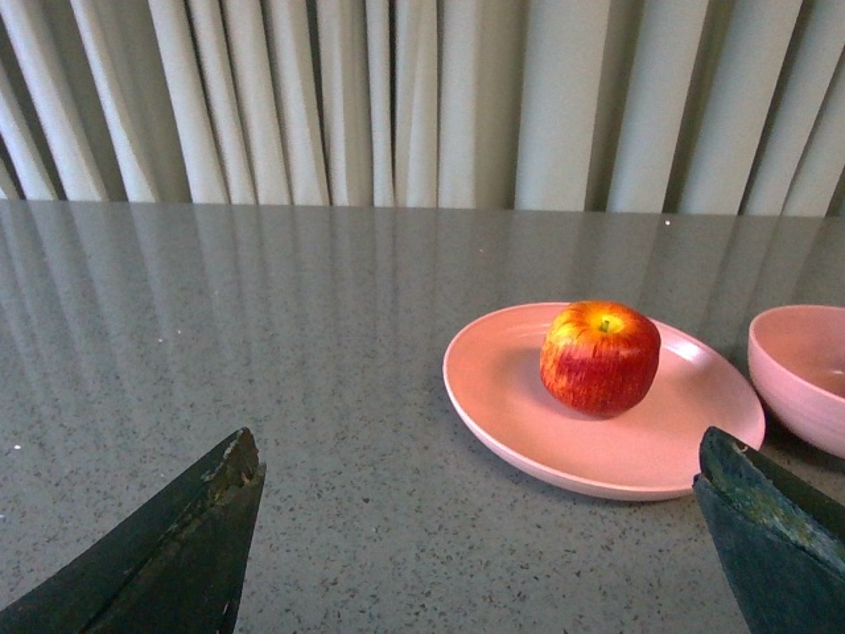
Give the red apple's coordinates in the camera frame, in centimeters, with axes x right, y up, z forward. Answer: 10.2, -1.9, 30.0
